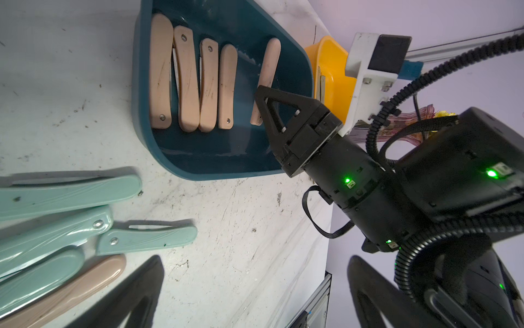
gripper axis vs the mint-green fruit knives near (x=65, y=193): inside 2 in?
no

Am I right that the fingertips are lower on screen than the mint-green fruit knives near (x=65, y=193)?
yes

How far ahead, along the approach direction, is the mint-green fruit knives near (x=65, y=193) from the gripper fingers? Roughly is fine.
about 5 cm

